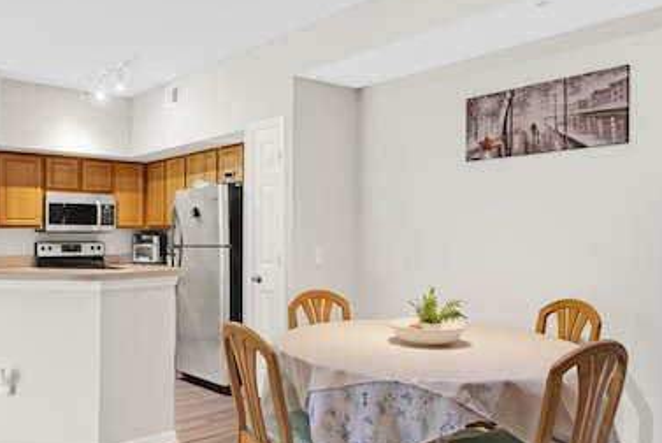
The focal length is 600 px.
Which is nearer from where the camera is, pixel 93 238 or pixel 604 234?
pixel 604 234

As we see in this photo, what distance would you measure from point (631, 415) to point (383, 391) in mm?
1710

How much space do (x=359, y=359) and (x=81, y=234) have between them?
4741 mm

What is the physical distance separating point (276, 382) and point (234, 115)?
301 cm

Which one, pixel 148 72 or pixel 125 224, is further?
pixel 125 224

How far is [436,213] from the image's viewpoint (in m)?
4.12

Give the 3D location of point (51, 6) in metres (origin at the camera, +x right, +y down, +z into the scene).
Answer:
(-1.76, -1.35, 3.63)

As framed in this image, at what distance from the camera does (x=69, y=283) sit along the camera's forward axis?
10.3ft

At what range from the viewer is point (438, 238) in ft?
13.5

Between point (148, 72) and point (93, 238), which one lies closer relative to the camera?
point (148, 72)

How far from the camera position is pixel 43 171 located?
5.67 metres

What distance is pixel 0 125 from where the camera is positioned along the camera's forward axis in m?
5.14

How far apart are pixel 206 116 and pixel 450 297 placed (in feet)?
8.30

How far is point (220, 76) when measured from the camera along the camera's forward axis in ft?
16.2

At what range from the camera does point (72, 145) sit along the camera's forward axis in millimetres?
5744

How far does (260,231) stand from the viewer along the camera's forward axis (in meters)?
4.58

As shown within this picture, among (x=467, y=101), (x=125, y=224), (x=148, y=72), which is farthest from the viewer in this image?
(x=125, y=224)

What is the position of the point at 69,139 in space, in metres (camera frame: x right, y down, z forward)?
(-2.60, -0.81, 5.71)

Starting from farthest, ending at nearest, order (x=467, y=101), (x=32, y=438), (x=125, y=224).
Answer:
(x=125, y=224) → (x=467, y=101) → (x=32, y=438)

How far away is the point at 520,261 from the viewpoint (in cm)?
369

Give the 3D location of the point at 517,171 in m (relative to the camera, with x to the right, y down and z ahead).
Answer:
(1.09, -0.29, 3.73)

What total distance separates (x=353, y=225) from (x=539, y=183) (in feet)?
4.68

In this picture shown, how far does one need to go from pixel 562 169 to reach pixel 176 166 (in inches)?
148
